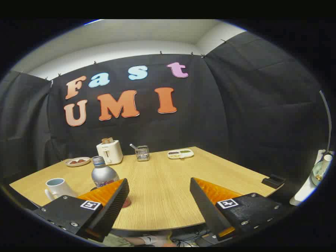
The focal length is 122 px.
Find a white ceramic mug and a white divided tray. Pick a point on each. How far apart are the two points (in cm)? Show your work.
White ceramic mug: pixel (58, 187), depth ≈ 24.1 cm
White divided tray: pixel (180, 153), depth ≈ 72.8 cm
Offset in the image plane ≈ 44.2 cm
Depth offset = 72.8 - 24.1 = 48.7 cm
Straight-line distance = √(offset in the image plane² + depth offset²) = √(44.2² + 48.7²) = 65.8 cm
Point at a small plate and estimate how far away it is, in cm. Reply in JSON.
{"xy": [78, 162], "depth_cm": 76.2}
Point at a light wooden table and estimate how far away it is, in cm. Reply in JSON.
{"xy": [159, 185], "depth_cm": 40.0}
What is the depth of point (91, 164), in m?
0.755
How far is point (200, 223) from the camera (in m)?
0.179
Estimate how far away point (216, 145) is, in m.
0.974
